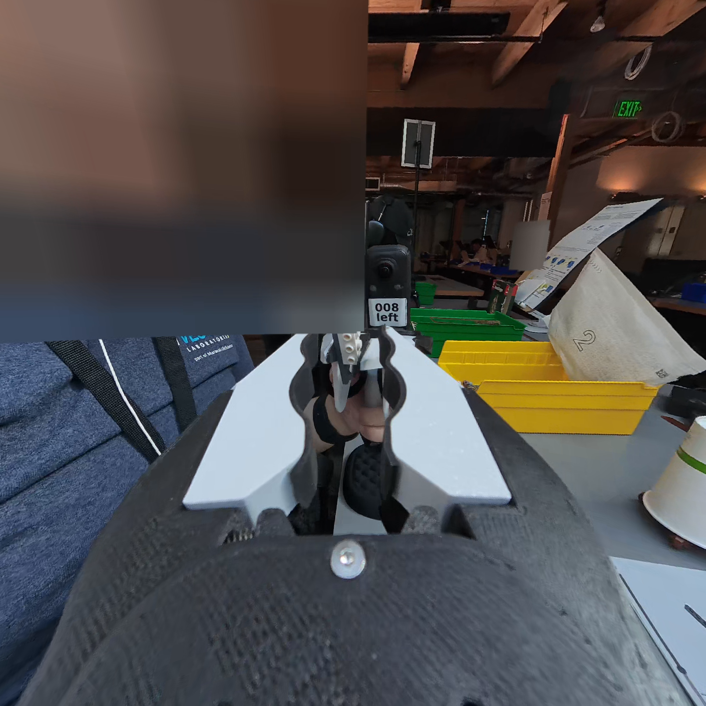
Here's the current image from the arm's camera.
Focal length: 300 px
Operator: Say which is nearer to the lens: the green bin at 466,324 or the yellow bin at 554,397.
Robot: the yellow bin
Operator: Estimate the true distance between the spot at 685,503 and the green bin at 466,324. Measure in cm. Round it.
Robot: 52 cm
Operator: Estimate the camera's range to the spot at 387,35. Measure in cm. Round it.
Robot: 293 cm
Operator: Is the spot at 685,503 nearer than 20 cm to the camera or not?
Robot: nope
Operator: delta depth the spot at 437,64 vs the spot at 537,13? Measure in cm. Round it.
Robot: 105 cm
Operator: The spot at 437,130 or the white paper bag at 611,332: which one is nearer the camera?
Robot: the white paper bag at 611,332
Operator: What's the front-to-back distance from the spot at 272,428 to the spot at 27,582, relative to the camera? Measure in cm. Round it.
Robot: 6 cm
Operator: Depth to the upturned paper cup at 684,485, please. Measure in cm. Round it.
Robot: 30 cm
